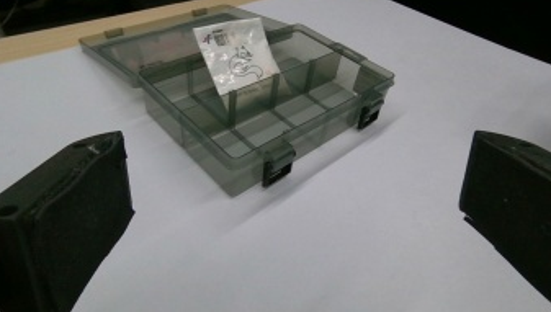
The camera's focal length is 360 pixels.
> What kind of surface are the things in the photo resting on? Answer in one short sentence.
They are on a plain white surface.
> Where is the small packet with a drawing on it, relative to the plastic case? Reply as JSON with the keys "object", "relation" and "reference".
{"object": "small packet", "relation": "in", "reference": "plastic case"}
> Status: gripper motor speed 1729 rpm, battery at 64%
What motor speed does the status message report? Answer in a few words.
1729 rpm
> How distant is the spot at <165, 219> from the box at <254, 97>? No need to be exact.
~0.13 m
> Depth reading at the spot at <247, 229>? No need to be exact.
~0.24 m
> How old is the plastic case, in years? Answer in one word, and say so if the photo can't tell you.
Unknown
